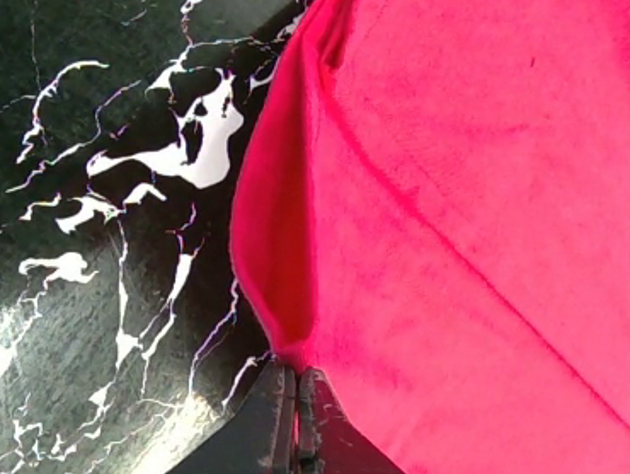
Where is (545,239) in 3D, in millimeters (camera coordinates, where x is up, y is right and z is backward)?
(-2, 117, -338)

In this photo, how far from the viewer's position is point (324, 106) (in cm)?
24.8

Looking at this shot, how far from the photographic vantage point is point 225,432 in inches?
3.89

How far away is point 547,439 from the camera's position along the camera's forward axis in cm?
37.9

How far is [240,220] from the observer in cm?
21.4

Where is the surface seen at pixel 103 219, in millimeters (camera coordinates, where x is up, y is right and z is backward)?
(6, -69, -216)

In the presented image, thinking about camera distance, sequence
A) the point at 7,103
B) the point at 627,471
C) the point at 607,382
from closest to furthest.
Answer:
1. the point at 7,103
2. the point at 607,382
3. the point at 627,471

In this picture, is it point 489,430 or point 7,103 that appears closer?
point 7,103

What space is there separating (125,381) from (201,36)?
0.120m

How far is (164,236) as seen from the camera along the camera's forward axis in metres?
0.228

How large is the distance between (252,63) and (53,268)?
9.6 centimetres

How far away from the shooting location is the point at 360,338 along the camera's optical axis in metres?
0.285

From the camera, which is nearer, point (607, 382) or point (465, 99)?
point (465, 99)

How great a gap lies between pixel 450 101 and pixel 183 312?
14.4cm

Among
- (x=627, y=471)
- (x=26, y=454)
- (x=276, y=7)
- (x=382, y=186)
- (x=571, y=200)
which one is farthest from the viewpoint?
(x=627, y=471)

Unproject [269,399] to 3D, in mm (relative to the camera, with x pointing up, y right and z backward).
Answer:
(-29, -8, -115)

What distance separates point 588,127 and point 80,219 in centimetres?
25.1

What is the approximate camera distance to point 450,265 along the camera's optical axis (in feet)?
1.009

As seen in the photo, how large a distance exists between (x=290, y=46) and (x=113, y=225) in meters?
0.086

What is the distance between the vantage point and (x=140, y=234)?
0.224m

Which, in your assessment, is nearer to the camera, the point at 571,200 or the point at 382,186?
the point at 382,186

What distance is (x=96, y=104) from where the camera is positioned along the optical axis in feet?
0.685

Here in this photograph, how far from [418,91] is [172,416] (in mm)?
162
